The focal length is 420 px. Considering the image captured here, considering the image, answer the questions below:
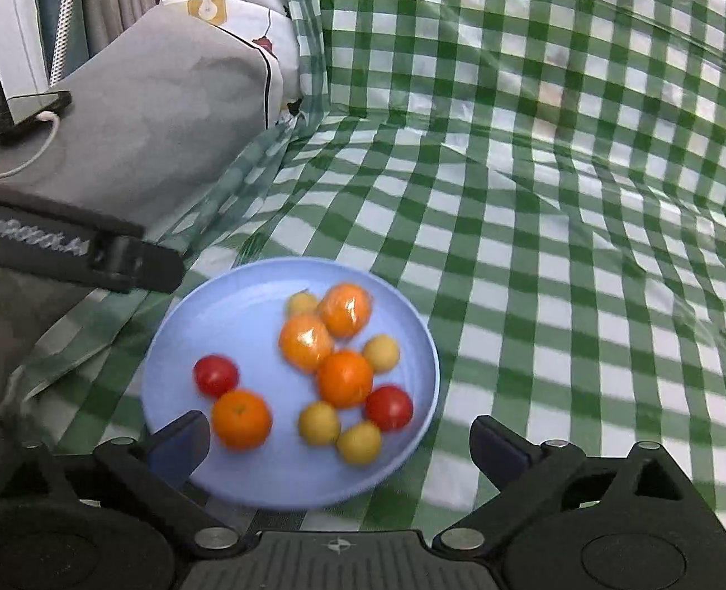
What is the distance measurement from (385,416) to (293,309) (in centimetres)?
10.9

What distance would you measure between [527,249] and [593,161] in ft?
0.844

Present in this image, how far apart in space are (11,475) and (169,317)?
23.6 cm

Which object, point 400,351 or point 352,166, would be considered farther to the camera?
point 352,166

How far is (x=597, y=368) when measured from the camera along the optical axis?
298 mm

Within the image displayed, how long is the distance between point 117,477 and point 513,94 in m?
0.611

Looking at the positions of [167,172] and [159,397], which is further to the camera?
[167,172]

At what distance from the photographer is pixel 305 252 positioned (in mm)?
369

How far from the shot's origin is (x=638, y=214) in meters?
0.442

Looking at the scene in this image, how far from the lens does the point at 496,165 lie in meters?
0.487

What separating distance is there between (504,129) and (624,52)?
22.5 cm

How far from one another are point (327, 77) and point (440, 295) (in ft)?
1.301

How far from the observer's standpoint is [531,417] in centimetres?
26.7

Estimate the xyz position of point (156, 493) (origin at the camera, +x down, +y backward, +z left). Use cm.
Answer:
(3.6, -6.4, 3.8)

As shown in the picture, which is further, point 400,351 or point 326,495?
point 400,351

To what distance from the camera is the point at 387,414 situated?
0.246 m

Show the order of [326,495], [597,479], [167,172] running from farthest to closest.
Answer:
[167,172] > [326,495] > [597,479]

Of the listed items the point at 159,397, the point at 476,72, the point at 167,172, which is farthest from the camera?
the point at 476,72

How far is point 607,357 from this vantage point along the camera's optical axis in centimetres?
30.6

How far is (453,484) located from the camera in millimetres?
233

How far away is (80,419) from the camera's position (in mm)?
242

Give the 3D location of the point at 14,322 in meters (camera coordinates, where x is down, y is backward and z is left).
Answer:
(0.016, -0.237, 0.265)

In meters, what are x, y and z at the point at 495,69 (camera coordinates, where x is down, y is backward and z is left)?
(-0.316, -0.503, -0.187)
